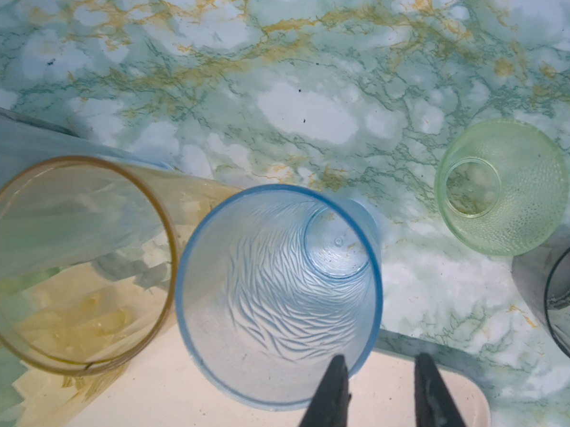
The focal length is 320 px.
Please report the distance between the lens and point <323, 225>.
A. 1.180 m
B. 0.565 m
C. 0.270 m
-> C. 0.270 m
is the camera less than 0.5 m away from point <208, 180>
A. No
B. Yes
-> B. Yes
Of the two, point <213, 78> and point <393, 93>, which one is farther back?
A. point <213, 78>
B. point <393, 93>
-> A. point <213, 78>
Give me the depth of point <331, 291>.
A. 0.479 m
B. 0.269 m
-> B. 0.269 m
If I'm looking through this camera, how far away is point <394, 421>?
A. 0.490 m
B. 0.258 m
-> B. 0.258 m
How far does point <403, 159> lie from the point of view of this shot?
A. 0.473 m
B. 0.129 m
C. 0.247 m
D. 0.068 m
-> C. 0.247 m
